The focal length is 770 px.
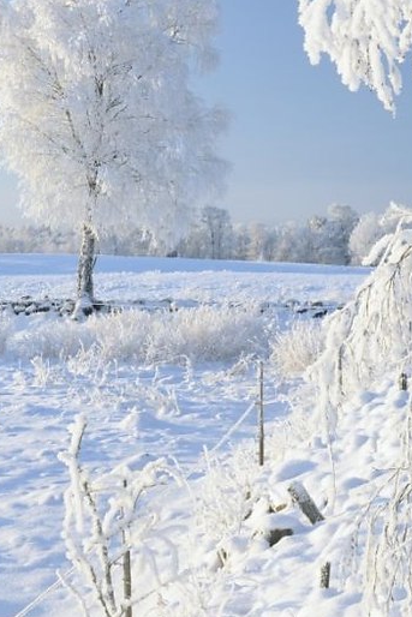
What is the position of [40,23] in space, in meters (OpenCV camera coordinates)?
(-3.40, -5.87, 15.64)

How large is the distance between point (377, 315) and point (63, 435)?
5.99 meters

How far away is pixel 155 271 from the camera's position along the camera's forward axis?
25198 millimetres

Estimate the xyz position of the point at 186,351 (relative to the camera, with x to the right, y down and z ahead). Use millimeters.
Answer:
(-295, 664, 12390)

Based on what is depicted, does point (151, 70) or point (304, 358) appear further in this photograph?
point (151, 70)

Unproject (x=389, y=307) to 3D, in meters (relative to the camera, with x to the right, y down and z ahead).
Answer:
(0.65, 0.00, 2.67)

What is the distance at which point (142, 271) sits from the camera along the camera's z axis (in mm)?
25639

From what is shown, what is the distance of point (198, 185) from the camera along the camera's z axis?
55.5ft

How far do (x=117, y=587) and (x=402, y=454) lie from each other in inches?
116

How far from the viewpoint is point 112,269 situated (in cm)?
2643

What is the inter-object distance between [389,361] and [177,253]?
187ft

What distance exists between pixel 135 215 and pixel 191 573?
12588 millimetres

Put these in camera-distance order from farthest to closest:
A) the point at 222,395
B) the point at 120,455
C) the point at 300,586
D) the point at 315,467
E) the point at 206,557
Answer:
the point at 222,395
the point at 120,455
the point at 315,467
the point at 206,557
the point at 300,586

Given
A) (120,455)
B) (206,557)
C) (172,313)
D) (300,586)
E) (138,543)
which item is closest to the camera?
(138,543)

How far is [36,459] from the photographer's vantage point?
7.47 m

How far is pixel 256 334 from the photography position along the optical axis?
1335cm

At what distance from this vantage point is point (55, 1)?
1575 cm

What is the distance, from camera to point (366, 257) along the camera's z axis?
255 centimetres

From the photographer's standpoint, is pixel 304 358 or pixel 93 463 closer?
pixel 93 463

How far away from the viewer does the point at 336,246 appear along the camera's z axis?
64.6 meters

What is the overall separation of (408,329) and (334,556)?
3.97 feet

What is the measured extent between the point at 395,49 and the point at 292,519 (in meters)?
4.16

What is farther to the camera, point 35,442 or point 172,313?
point 172,313
